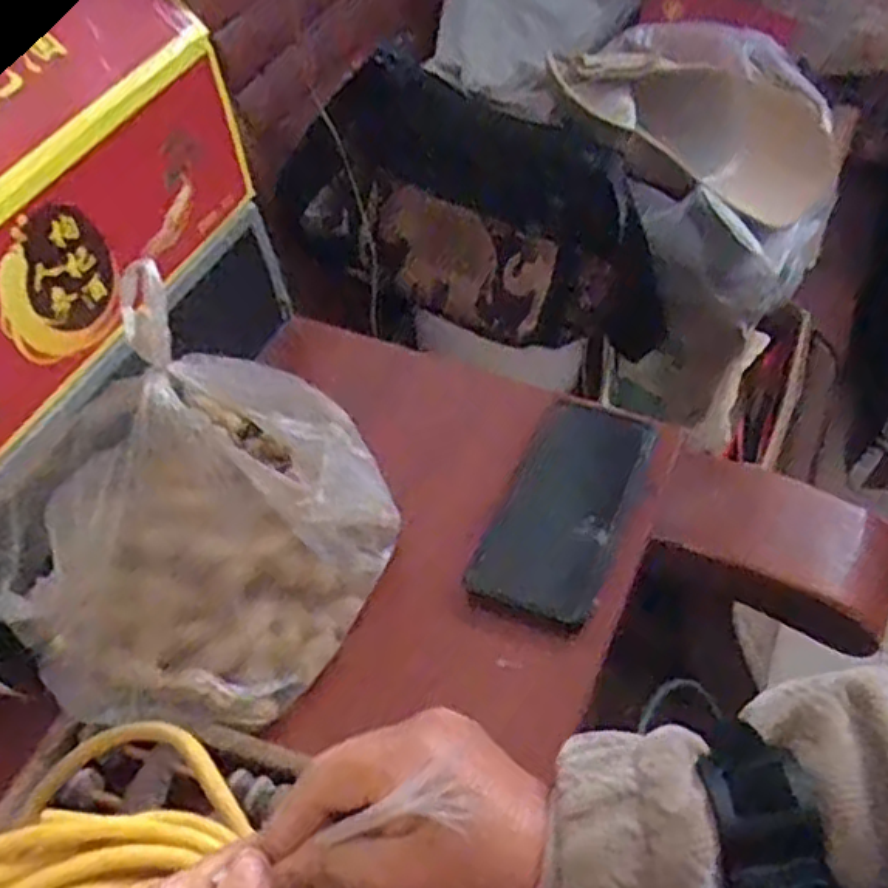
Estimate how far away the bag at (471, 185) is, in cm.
81.6
